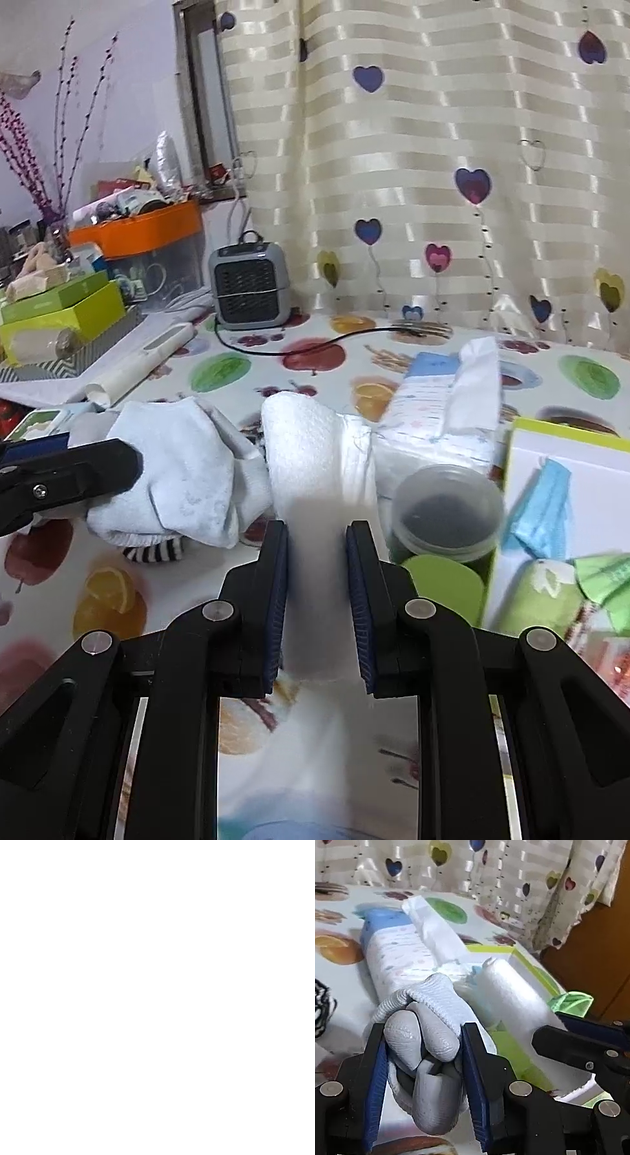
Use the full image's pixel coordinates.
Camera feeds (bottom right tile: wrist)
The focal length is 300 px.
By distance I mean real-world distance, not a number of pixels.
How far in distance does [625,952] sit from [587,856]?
377 mm

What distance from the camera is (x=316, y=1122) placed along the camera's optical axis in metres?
0.063

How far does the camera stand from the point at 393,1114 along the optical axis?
0.789 ft

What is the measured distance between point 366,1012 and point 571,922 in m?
0.949

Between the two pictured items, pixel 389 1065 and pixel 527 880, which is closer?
pixel 389 1065

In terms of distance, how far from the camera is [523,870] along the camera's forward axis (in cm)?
89.8

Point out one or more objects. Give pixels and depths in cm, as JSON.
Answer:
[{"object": "tissue pack", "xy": [391, 950], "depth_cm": 31.3}]

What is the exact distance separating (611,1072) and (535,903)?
998mm

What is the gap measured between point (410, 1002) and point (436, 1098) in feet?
0.144

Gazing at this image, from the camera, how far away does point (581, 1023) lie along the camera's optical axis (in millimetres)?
183

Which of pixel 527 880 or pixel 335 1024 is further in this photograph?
pixel 527 880

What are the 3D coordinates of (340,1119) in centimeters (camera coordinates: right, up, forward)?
(-3.4, -3.5, 7.1)

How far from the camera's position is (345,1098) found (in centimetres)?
7.5

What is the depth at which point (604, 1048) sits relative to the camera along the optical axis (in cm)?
15.0

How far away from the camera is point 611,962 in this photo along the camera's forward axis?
1.067 m

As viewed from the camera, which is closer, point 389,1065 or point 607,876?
point 389,1065

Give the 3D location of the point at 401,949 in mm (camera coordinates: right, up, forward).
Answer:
(-77, 52, 315)

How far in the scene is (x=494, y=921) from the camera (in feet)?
2.092
